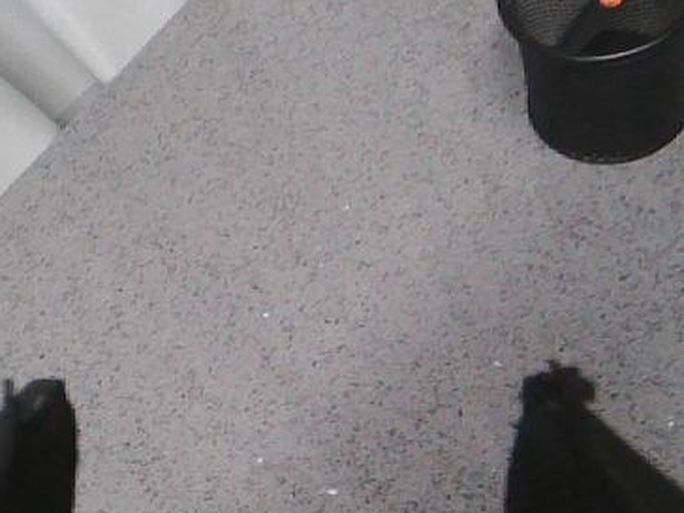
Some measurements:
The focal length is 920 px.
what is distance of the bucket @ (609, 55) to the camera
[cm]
Maybe 38.3 cm.
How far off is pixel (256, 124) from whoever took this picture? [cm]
Roughly 54.0 cm from the viewpoint.
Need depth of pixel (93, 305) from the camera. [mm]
Looks like 519 mm.
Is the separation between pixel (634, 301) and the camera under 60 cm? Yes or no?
Yes.
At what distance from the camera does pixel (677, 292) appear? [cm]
43.6 cm from the camera.
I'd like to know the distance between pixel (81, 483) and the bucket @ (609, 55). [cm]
approx 32.6 cm
